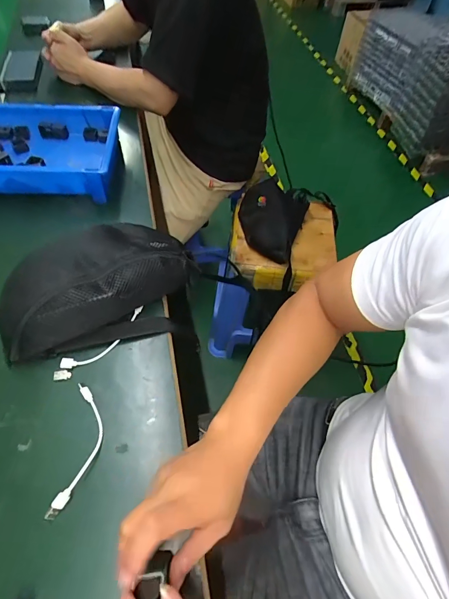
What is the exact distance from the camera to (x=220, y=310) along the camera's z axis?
1.190 m

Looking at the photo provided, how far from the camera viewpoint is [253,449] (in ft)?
1.237

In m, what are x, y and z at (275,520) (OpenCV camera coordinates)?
(0.077, 0.332, 0.520)

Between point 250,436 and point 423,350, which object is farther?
point 250,436

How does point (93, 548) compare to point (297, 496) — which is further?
point (297, 496)

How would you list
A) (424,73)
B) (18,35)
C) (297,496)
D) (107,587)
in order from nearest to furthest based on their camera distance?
(107,587)
(297,496)
(18,35)
(424,73)

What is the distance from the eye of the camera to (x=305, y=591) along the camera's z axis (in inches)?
17.14

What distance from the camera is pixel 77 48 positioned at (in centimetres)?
79.1

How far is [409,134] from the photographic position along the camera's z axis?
1.783 meters

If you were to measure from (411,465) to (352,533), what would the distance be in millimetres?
146

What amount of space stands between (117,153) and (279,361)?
0.547 metres

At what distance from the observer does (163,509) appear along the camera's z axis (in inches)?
11.52

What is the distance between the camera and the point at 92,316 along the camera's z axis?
1.495 feet

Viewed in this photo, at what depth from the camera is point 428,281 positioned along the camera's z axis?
282mm

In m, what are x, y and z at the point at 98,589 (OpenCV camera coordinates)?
(-0.123, 0.284, 0.343)

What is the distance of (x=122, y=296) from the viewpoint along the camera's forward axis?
454 mm

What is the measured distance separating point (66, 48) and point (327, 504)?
103.6 cm

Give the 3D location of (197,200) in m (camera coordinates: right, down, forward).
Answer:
(-0.079, -0.289, 0.989)

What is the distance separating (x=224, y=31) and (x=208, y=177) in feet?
1.143

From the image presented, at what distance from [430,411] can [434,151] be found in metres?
1.880

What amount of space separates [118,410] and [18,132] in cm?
59.7

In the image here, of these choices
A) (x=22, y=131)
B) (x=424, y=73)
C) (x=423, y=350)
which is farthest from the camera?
(x=424, y=73)
